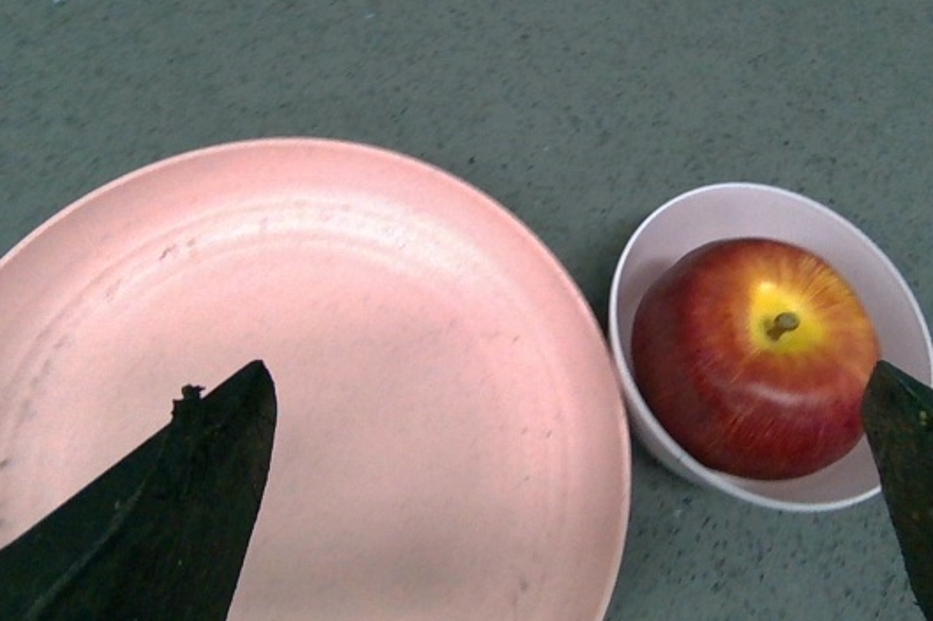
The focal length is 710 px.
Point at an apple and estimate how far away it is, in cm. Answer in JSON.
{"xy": [753, 341], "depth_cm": 21.5}
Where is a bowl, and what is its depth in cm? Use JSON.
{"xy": [718, 212], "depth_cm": 27.3}
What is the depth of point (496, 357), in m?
0.26
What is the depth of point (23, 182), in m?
0.28
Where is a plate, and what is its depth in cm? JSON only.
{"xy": [440, 530], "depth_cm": 23.6}
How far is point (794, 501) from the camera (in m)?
0.22
